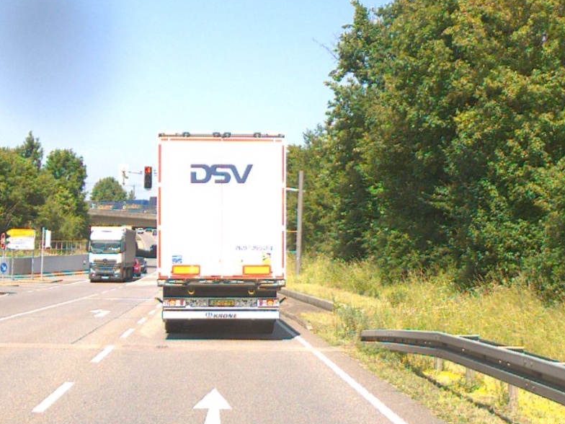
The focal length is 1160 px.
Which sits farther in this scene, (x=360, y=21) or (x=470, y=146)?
(x=360, y=21)

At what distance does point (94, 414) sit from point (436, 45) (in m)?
24.4

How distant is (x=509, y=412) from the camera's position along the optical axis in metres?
11.7

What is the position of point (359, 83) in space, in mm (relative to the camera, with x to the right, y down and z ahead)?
(3442, -5466, 52474)

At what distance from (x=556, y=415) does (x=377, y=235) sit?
104 feet

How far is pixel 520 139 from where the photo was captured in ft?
91.0

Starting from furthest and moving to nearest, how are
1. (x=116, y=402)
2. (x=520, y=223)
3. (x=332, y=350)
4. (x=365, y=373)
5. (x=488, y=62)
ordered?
(x=488, y=62) > (x=520, y=223) > (x=332, y=350) > (x=365, y=373) > (x=116, y=402)

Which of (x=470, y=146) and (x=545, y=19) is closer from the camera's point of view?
(x=545, y=19)

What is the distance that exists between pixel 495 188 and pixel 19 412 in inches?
768

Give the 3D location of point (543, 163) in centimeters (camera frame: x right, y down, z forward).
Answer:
(614, -109, 2771)

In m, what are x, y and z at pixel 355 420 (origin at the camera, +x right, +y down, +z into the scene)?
(0.71, 1.94, 11.31)

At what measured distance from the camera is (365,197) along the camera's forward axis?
51.5 m

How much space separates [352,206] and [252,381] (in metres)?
37.8

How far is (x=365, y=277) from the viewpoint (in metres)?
41.8

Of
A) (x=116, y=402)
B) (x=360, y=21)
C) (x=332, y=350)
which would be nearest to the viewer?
(x=116, y=402)

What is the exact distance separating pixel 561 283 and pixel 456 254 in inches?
479

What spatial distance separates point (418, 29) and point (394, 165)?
14.8 feet

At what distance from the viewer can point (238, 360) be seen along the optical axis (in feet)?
59.7

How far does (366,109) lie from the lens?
1909 inches

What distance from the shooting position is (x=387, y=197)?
44507 millimetres

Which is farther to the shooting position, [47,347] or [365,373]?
[47,347]

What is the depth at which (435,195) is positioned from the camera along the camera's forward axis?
116 ft

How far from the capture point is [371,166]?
43545 mm
